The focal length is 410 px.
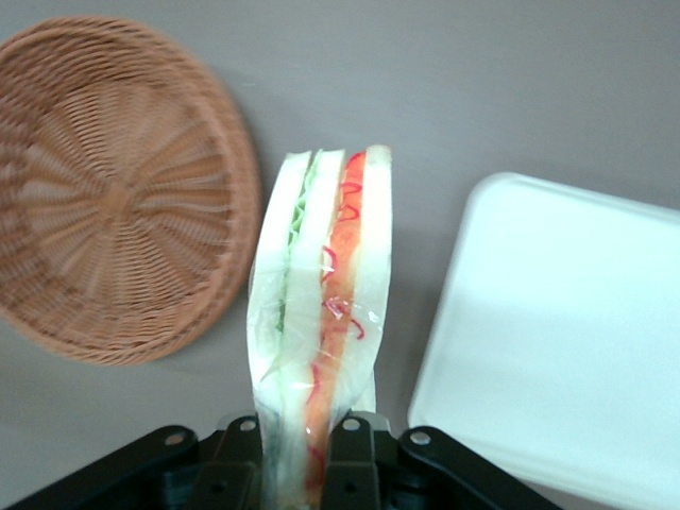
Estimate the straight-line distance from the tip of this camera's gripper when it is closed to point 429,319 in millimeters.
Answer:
240

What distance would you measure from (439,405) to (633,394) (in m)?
0.173

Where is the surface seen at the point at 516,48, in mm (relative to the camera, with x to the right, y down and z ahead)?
(147, -180, 346)

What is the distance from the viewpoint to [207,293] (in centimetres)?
36.6

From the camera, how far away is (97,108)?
381 mm

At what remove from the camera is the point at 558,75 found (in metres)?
0.345

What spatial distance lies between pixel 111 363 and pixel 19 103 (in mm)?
249

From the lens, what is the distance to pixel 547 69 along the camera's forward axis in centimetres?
34.6

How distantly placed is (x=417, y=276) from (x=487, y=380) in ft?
0.388

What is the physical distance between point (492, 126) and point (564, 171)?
7.3 centimetres

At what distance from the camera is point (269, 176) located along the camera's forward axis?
38.3 centimetres

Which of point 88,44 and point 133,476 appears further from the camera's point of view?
point 88,44

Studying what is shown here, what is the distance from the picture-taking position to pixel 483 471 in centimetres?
9.6

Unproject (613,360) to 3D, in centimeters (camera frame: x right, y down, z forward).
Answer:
(24.4, 9.0, 36.9)

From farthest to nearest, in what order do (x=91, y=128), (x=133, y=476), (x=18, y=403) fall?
(x=18, y=403), (x=91, y=128), (x=133, y=476)

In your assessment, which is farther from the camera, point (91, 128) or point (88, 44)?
point (91, 128)

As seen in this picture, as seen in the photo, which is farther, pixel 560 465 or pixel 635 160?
pixel 560 465

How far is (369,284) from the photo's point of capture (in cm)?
13.7

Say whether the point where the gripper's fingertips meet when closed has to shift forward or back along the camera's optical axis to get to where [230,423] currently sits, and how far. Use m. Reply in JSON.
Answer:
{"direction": "back", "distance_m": 0.047}

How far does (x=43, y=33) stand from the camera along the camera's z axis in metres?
0.332

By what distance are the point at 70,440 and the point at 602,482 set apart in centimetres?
54.5

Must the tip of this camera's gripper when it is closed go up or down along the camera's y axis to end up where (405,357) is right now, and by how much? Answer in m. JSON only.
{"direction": "down", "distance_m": 0.040}

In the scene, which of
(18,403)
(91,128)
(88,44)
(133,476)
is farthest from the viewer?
(18,403)

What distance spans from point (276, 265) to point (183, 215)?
275mm

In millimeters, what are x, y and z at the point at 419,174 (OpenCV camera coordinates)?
(68, -77, 369)

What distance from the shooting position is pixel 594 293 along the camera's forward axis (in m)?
0.363

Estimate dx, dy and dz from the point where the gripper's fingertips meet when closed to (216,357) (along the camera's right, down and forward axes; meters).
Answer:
(-0.115, 0.045, 0.250)
